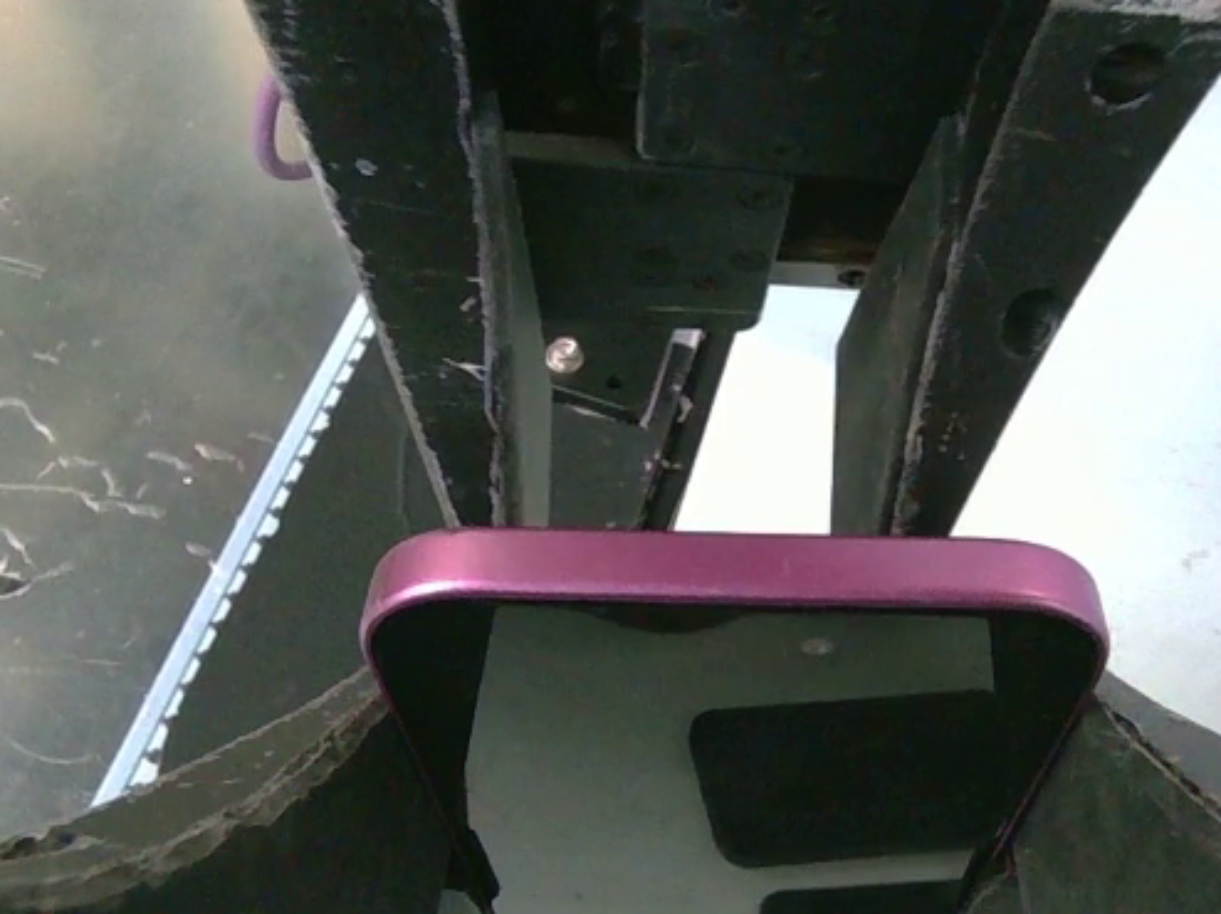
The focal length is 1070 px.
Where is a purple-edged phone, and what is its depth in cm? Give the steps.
Position in the image: (737, 725)
Opposite edges: (425, 772), (1035, 786)
Size in the image = √((1035 − 425)² + (786 − 772)²) = 610 px
Real size ≈ 6.7 cm
Distance = focal length × real size ÷ size in the image = 1070 × 6.7 ÷ 610 = 11.8 cm
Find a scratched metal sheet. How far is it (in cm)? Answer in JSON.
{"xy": [3, 344], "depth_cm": 37.1}
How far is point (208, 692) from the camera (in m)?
0.34
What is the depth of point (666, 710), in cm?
10.5
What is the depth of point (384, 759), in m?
0.11
